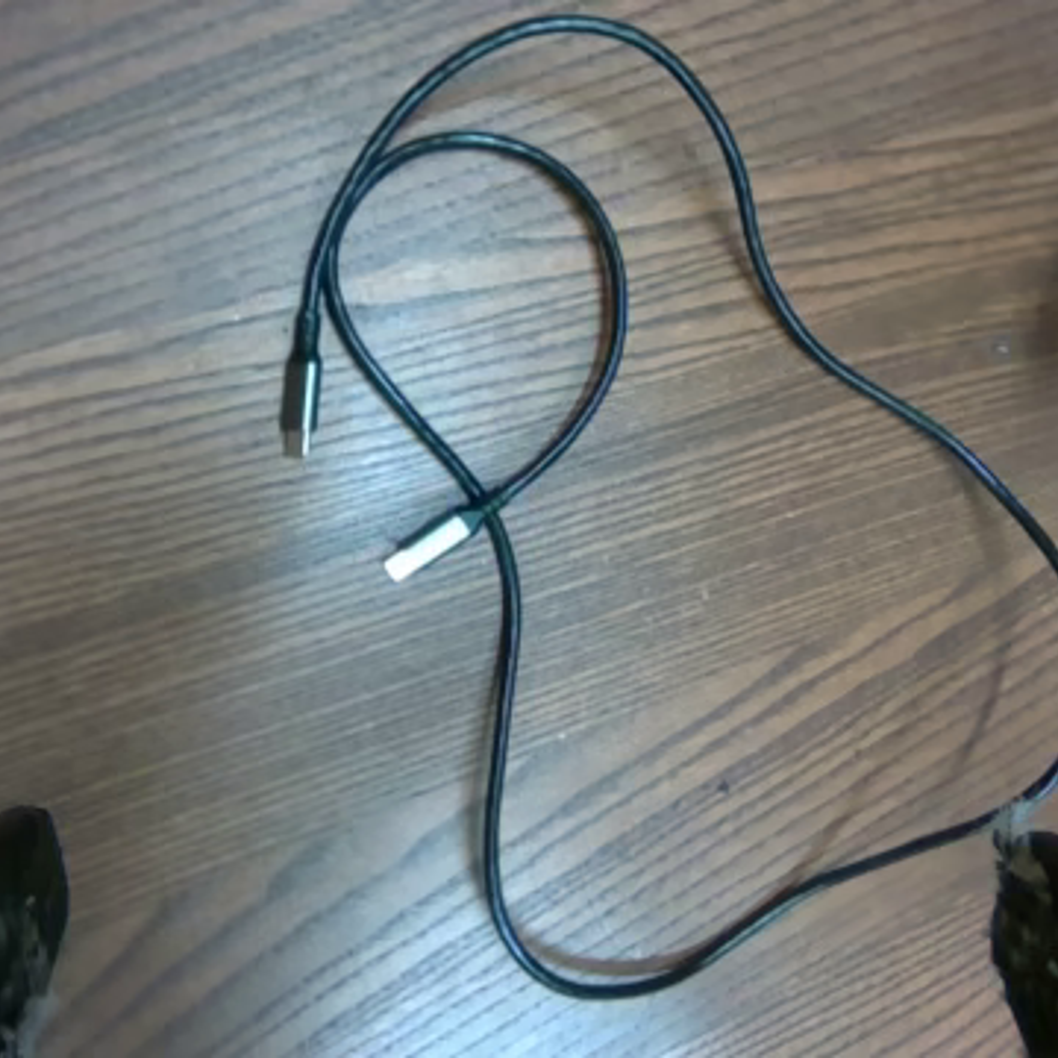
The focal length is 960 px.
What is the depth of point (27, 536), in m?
0.272
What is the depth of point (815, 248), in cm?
33.7
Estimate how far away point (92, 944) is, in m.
0.281
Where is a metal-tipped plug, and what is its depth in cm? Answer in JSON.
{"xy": [439, 539], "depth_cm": 29.8}
